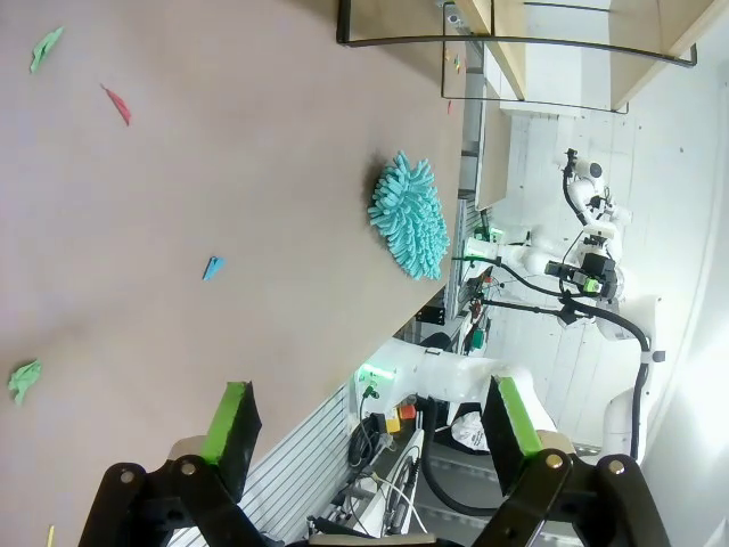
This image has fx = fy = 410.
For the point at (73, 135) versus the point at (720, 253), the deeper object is the point at (720, 253).
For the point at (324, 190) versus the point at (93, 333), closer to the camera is the point at (93, 333).
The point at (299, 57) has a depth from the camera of 34 cm.
